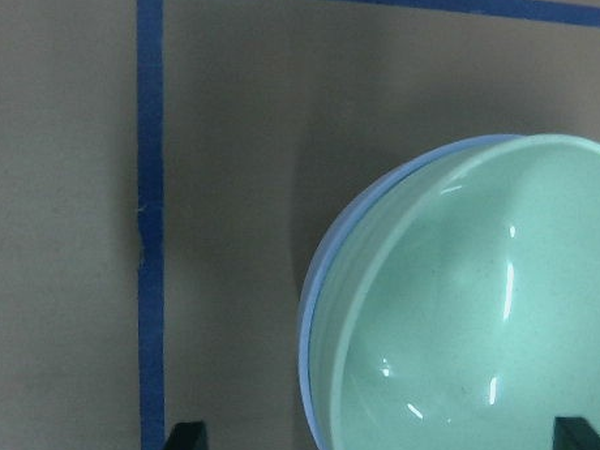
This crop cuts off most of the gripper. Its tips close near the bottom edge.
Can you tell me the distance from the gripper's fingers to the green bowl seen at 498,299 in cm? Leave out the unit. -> 13.5
